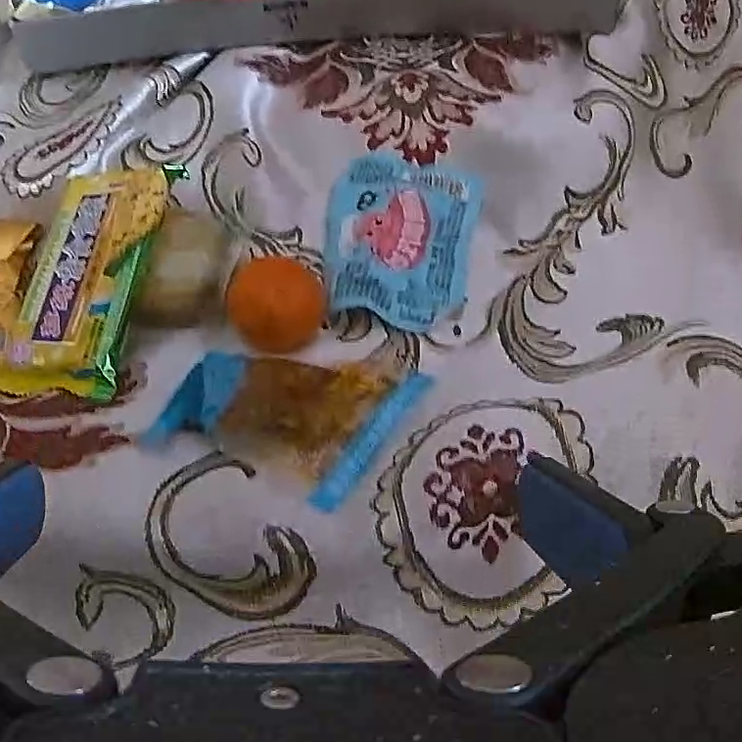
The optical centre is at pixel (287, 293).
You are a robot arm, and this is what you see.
**Question:** Find the orange ball in the camera frame (x forward, y right, z down) and report its coordinates in centimeters.
**Answer:** (27.4, -0.2, 0.5)

**Question:** With axes x forward, y right, z down, give the vector in centimeters that goes from the camera to the light blue packet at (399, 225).
**Answer:** (30.5, 5.0, -2.5)

